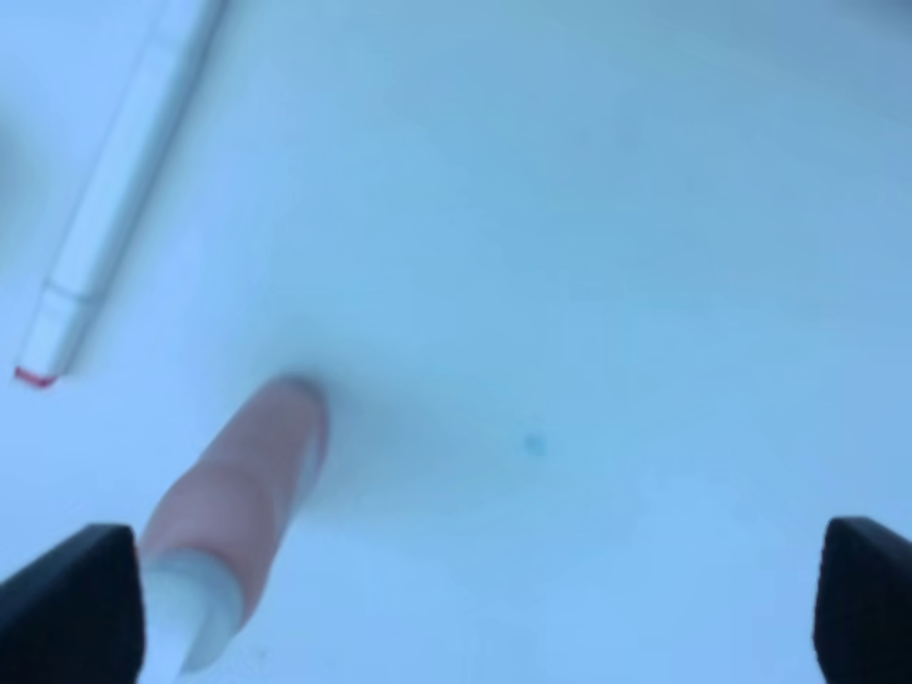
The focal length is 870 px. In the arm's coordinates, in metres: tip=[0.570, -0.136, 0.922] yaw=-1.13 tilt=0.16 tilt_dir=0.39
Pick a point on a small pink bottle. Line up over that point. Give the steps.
Small pink bottle: pixel (210, 542)
Going straight down, the gripper lands at: (445, 312)
Offset right in the image: about -0.059 m
Offset up in the image: about -0.038 m
Image right, in the arm's axes = (cos(yaw), sin(yaw)) = (cos(-1.13), sin(-1.13)) = (0.427, -0.904)
Image up, in the arm's axes = (-sin(yaw), cos(yaw)) = (0.904, 0.427)
Move = offset right * image right + offset up * image up = -0.059 * (0.427, -0.904) + (-0.038) * (0.904, 0.427) = (-0.060, 0.037) m
Goal = tip + move = (0.570, -0.136) + (-0.060, 0.037) = (0.510, -0.099) m
Length of the move = sqrt((-0.060)^2 + 0.037^2) = 0.070 m
Lined up already (within 0.02 m)? 0.070 >= 0.02, so no
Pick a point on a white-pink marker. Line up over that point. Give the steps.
White-pink marker: pixel (160, 89)
Going straight down, the gripper lands at: (445, 312)
Offset right in the image: about -0.087 m
Offset up in the image: about 0.070 m
Image right, in the arm's axes = (cos(yaw), sin(yaw)) = (cos(-1.13), sin(-1.13)) = (0.427, -0.904)
Image up, in the arm's axes = (-sin(yaw), cos(yaw)) = (0.904, 0.427)
Move = offset right * image right + offset up * image up = -0.087 * (0.427, -0.904) + 0.070 * (0.904, 0.427) = (0.026, 0.109) m
Goal = tip + move = (0.570, -0.136) + (0.026, 0.109) = (0.596, -0.027) m
Length of the move = sqrt(0.026^2 + 0.109^2) = 0.112 m
Lined up already (within 0.02 m)? 0.112 >= 0.02, so no
